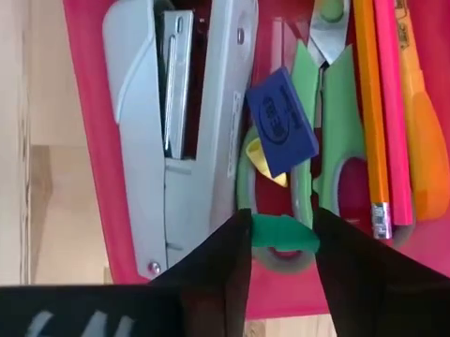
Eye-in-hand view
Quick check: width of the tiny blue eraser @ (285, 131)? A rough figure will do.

19 millimetres

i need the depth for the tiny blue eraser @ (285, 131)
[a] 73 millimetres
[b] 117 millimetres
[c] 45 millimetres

[b]

